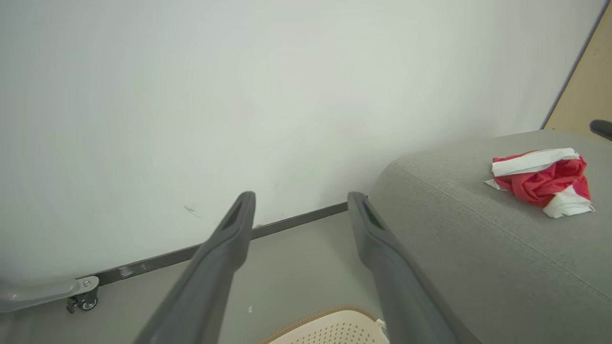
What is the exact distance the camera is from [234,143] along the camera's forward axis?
2.036 feet

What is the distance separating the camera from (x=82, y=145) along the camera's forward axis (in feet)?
1.544

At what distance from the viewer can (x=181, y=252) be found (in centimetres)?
69.6

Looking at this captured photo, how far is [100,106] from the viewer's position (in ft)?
1.500

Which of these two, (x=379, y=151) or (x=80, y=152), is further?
(x=379, y=151)

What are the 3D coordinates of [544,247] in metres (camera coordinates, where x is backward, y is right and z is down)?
(-0.359, 0.389, 0.135)

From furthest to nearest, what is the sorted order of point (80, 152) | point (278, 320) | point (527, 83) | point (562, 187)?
point (527, 83), point (278, 320), point (80, 152), point (562, 187)

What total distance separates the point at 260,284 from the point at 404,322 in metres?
0.687

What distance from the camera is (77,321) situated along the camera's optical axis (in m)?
0.530

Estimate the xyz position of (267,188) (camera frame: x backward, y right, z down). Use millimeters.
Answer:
(-736, -121, 74)

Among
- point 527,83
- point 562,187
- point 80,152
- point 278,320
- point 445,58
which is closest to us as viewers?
point 562,187

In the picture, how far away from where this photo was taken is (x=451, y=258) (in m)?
0.468

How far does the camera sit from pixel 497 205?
0.436 meters

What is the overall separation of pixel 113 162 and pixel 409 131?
93.5 cm

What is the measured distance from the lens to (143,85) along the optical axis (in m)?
0.474

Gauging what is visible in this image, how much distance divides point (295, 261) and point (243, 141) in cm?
40.3

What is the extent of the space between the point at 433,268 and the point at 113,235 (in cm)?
78.2

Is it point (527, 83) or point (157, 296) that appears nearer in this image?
point (157, 296)

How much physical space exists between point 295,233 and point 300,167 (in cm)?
24.7

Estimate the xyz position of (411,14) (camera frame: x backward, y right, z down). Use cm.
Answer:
(-66.3, 30.8, -43.9)

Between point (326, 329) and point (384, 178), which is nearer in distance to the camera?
point (326, 329)

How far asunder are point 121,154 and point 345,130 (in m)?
0.608

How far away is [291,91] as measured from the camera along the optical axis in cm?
62.4
